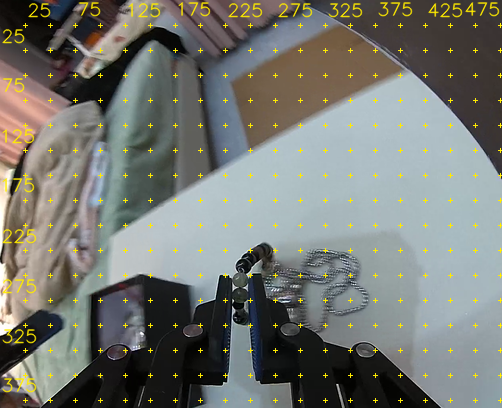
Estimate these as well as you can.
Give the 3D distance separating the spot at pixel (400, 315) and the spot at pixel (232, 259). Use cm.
14.1
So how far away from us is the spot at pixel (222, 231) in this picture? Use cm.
22.5
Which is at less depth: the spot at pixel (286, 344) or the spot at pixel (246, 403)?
spot at pixel (286, 344)
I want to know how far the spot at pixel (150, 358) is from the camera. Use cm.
6.5
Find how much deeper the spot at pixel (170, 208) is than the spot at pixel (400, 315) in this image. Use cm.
16.0
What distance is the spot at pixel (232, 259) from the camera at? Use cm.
20.7
